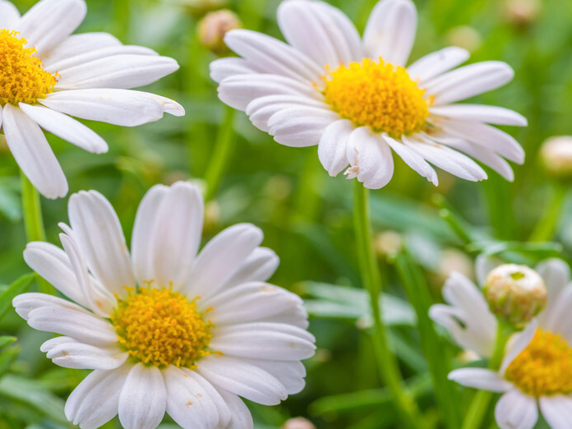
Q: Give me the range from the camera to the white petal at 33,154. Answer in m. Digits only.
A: 0.142
